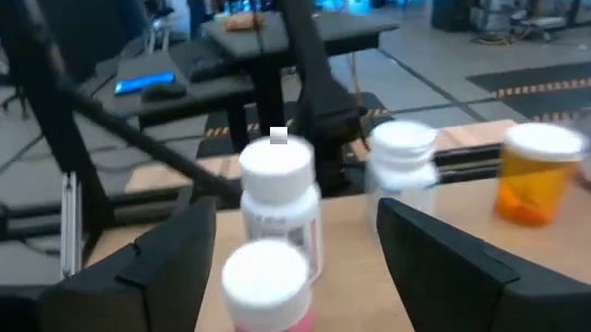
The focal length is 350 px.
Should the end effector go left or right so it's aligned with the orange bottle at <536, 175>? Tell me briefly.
Right.
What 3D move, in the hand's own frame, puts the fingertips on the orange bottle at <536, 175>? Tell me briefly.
Move 17.3 centimeters right, 4.3 centimeters down and 12.1 centimeters forward.
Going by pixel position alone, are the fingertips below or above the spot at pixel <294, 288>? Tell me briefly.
In the frame, the fingertips are above the spot at pixel <294, 288>.
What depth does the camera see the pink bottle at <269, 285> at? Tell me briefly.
Its depth is about 14.7 centimeters.
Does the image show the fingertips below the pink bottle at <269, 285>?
No.
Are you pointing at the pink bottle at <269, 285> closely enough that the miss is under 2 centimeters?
No
